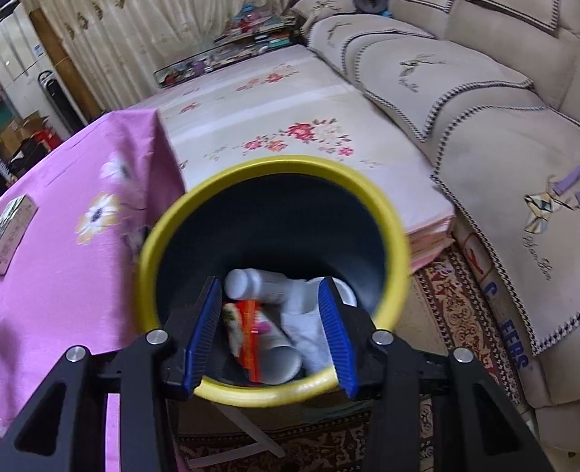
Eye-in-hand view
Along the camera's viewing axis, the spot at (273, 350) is 0.289 meters out.
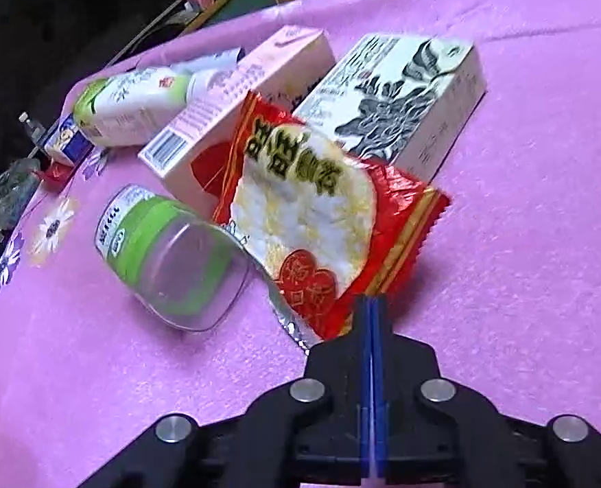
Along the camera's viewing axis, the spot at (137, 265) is 0.171 meters out.
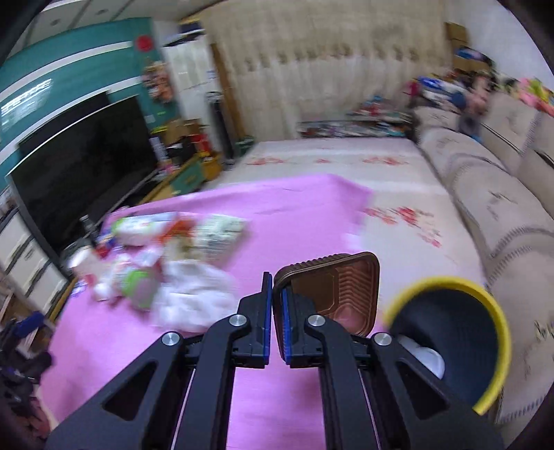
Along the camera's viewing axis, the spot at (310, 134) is 2.238 meters out.
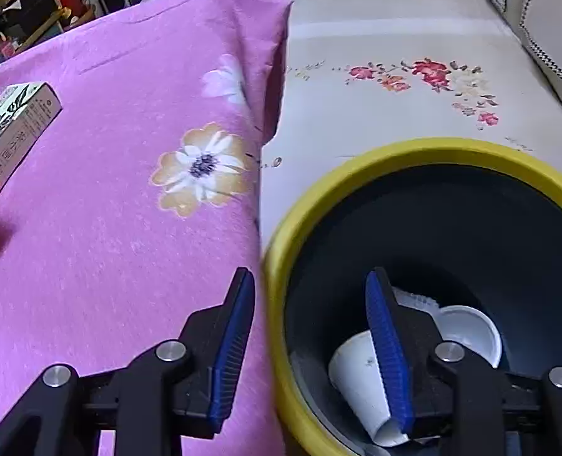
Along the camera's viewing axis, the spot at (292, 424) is 0.165 meters out.
